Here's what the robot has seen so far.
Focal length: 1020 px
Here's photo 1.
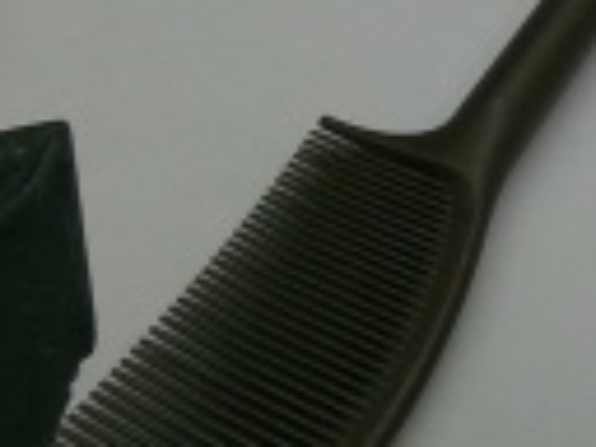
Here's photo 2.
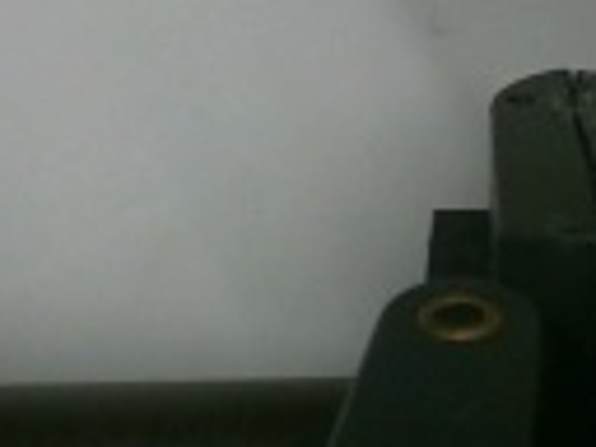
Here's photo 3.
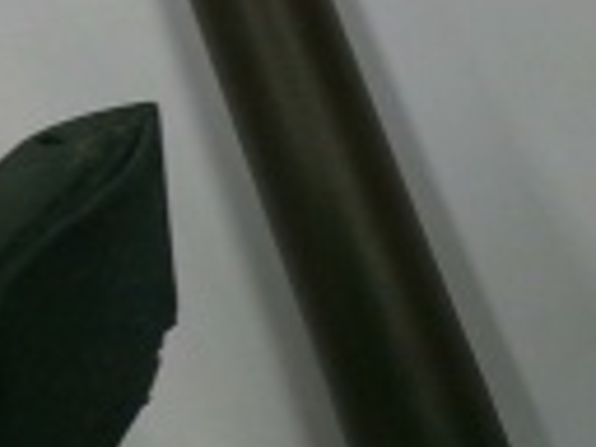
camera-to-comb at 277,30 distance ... 14.3 cm.
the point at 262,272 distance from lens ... 14.9 cm.
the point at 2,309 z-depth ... 7.1 cm.
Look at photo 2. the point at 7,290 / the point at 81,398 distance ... 3.0 cm.
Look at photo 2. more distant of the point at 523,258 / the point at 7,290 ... The point at 7,290.
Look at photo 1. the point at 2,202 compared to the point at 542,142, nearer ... The point at 2,202.
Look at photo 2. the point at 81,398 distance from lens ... 8.6 cm.
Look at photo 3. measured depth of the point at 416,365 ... 13.5 cm.
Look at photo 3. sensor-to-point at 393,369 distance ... 13.5 cm.
